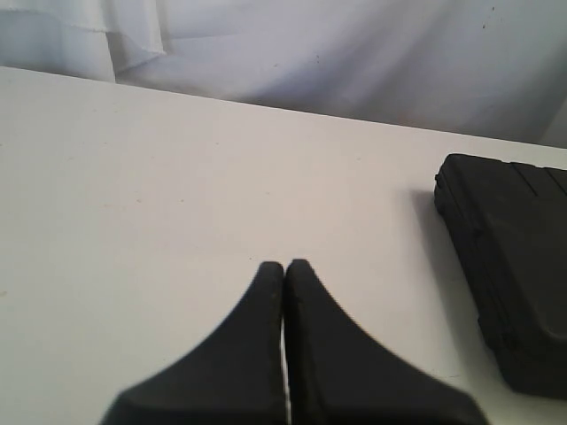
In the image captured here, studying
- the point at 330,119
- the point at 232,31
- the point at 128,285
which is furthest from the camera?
the point at 232,31

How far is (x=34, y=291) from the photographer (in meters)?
0.335

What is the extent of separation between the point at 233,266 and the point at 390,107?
0.532 m

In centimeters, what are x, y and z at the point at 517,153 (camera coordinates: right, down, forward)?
(33.8, -5.6, 63.2)

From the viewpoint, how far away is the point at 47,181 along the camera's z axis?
1.492ft

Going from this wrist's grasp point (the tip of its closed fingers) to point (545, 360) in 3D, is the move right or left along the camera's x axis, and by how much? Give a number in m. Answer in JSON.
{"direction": "right", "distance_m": 0.164}

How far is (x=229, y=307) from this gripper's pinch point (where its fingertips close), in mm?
235

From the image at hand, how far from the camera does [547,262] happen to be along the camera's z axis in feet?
1.095

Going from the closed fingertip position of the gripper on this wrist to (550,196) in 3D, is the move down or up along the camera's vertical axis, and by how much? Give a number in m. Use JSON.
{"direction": "up", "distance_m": 0.029}

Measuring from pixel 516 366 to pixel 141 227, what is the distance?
1.058 feet

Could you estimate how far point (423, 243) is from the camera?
1.430 ft

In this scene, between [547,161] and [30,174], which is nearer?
[30,174]

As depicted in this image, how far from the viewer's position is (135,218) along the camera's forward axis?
42.0cm

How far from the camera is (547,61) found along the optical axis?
740mm

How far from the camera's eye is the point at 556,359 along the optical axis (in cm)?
27.4

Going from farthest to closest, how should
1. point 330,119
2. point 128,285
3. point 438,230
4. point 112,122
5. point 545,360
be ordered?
1. point 330,119
2. point 112,122
3. point 438,230
4. point 128,285
5. point 545,360

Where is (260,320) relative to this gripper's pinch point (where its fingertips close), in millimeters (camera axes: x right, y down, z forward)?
(-6, -8, -36)

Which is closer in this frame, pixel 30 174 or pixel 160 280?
pixel 160 280

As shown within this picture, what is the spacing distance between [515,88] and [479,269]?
53.2 centimetres

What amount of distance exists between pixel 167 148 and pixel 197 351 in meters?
0.490

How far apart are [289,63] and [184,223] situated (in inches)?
17.40

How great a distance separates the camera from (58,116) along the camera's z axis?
0.576 meters

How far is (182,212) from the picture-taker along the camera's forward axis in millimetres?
435

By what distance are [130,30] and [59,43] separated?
0.124 meters

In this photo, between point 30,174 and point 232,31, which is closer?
point 30,174

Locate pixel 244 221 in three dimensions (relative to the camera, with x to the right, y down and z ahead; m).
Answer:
(-0.037, 0.029, 0.434)

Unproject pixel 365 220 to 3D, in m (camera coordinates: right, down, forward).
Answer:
(0.088, 0.029, 0.458)
